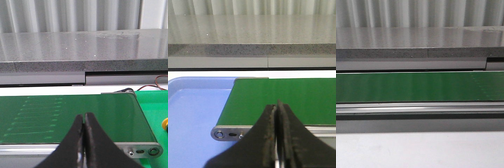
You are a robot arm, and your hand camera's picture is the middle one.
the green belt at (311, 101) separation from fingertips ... 20.4 centimeters
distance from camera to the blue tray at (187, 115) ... 38.1 centimeters
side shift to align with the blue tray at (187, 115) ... left 18.9 centimeters
